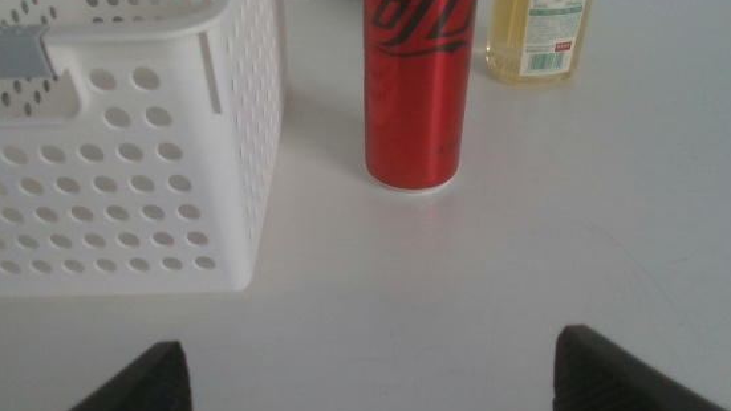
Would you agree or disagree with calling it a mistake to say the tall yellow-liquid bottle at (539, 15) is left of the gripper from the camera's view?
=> agree
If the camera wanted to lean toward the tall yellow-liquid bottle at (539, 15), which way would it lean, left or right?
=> right
